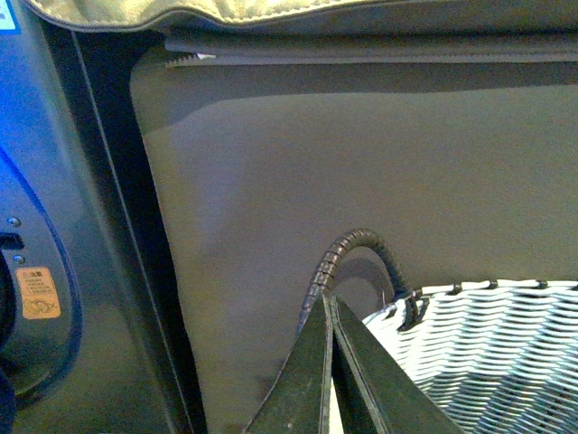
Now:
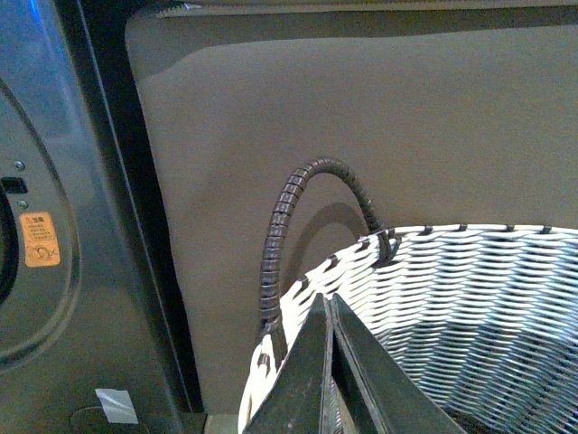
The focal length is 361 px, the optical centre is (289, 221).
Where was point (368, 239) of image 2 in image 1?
[395, 306]
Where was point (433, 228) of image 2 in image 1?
[462, 287]
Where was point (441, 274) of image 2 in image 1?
[466, 329]
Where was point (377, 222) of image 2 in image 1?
[405, 286]
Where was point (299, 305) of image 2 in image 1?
hidden
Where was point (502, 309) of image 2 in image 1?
[528, 361]
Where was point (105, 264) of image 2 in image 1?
[108, 317]
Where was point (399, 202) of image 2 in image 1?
[425, 258]
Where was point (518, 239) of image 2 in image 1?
[550, 295]
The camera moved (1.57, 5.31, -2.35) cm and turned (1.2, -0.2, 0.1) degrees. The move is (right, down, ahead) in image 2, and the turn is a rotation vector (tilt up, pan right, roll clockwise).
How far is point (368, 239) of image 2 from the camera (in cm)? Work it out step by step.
Same point in image 1: (395, 306)
Lens distortion: small
Corrected for the turn = (395, 306) rotated by (-1.2, 0.2, -0.1) degrees = (397, 314)
Disparity in y = 314 − 239 = 75 px
Pixels from centre = 314 − 221 = 93 px
Depth = (focal length × move down − pixels from centre × move ahead) / disparity = (361 × 5.31 − 93 × (-2.35)) / 75 = (1916.91 − (-218.55)) / 75 = 2135.46 / 75 = 28.5 cm
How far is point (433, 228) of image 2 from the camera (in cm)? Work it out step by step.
Same point in image 1: (462, 287)
Lens distortion: small
Corrected for the turn = (462, 287) rotated by (-1.2, 0.2, -0.1) degrees = (464, 295)
Disparity in y = 295 − 228 = 67 px
Pixels from centre = 295 − 221 = 74 px
Depth = (focal length × move down − pixels from centre × move ahead) / disparity = (361 × 5.31 − 74 × (-2.35)) / 67 = (1916.91 − (-173.9)) / 67 = 2090.81 / 67 = 31.2 cm
